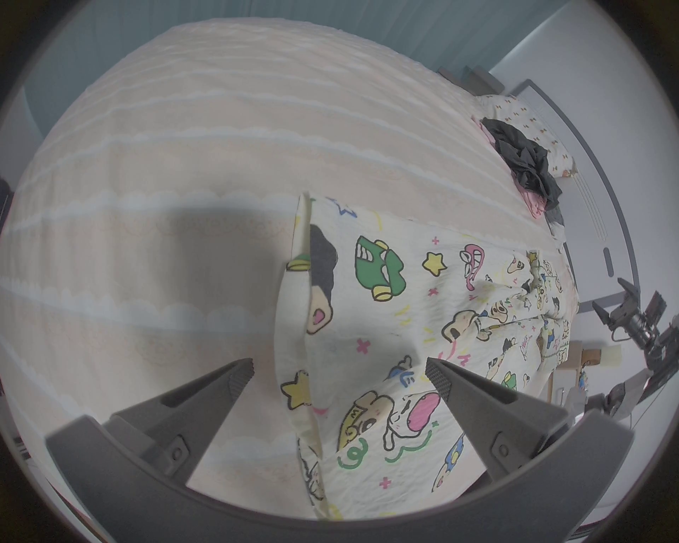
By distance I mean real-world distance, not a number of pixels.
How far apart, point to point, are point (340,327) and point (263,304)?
4.6 centimetres.

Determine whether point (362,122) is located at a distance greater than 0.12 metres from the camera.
Yes.

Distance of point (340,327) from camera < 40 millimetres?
No.

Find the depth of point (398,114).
22.0 centimetres.

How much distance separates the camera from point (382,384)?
8.7 centimetres.

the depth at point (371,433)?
9.1 centimetres.

